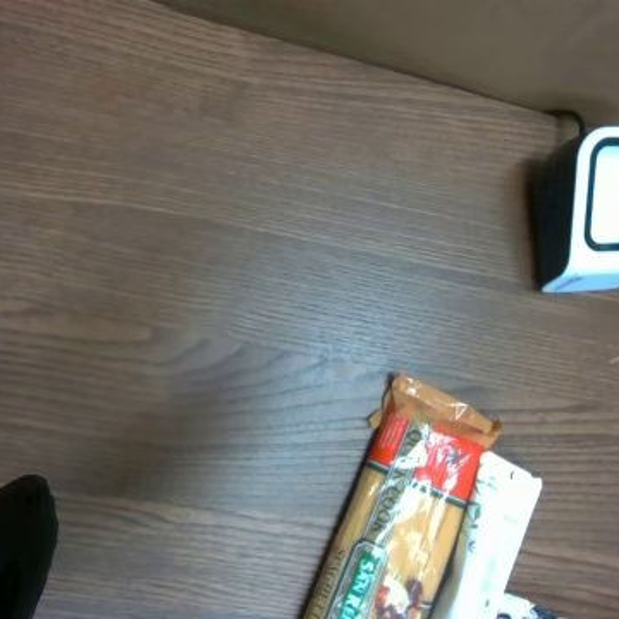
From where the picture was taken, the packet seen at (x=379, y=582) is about 39.7 centimetres away.
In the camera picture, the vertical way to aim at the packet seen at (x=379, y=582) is down.
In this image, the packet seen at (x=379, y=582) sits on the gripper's right.
